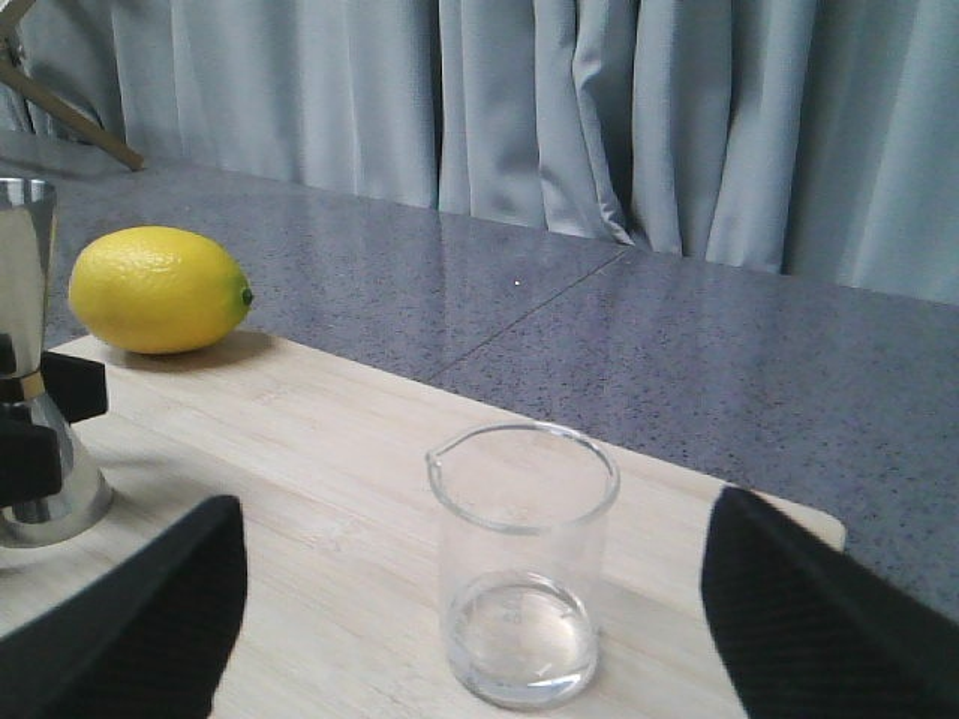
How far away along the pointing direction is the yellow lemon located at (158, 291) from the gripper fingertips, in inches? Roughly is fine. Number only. 9
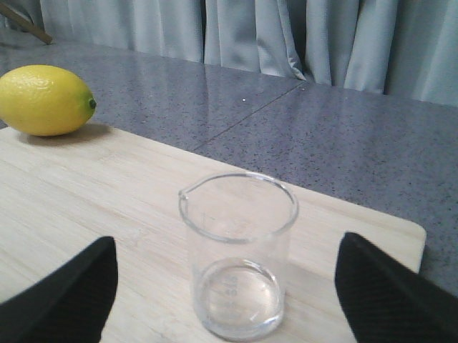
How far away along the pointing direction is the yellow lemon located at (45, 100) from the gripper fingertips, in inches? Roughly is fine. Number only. 8
